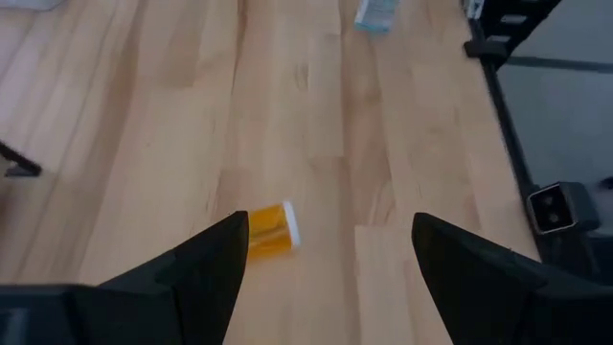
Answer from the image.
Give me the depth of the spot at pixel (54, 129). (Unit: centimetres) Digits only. 33.0
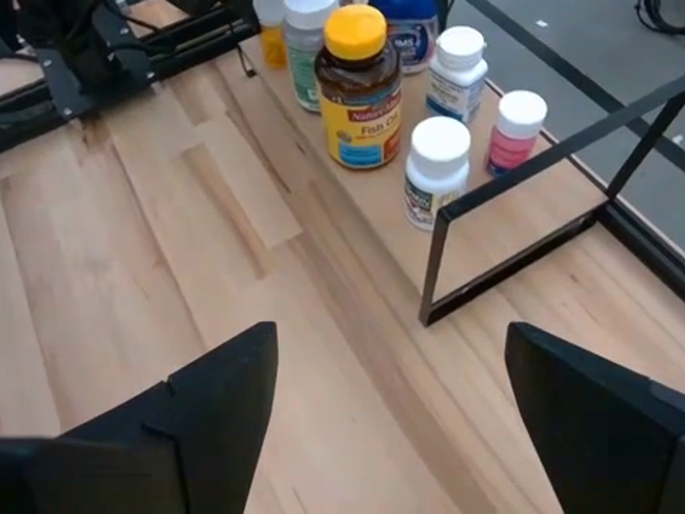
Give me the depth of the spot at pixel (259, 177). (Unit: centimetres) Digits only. 52.2
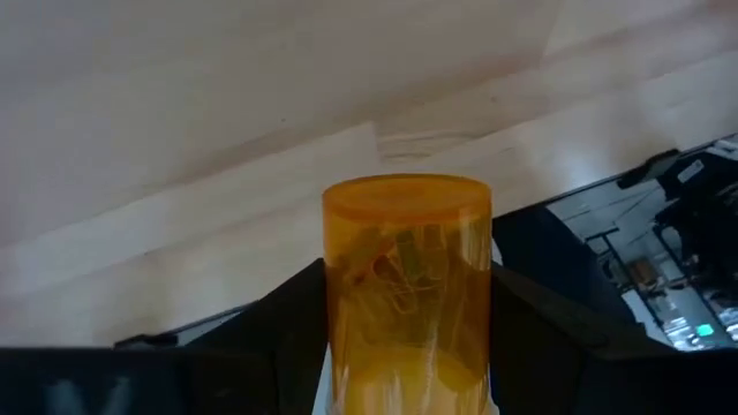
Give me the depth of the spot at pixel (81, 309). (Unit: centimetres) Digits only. 25.3
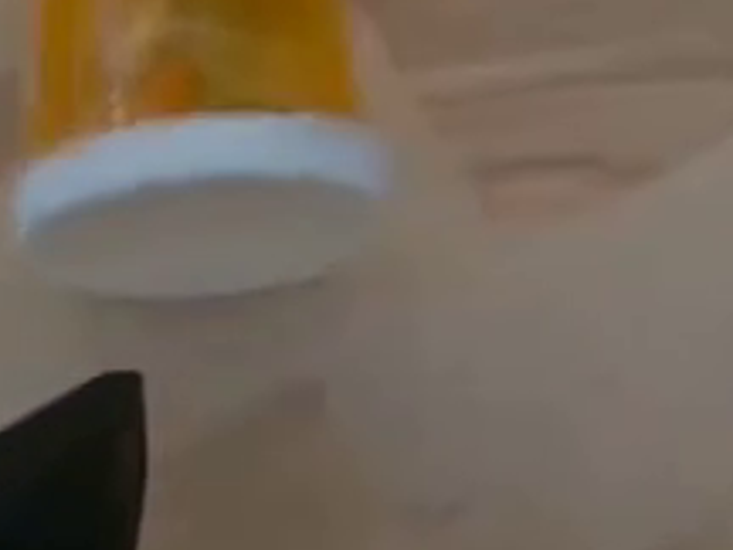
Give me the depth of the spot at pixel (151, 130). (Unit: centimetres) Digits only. 11.9
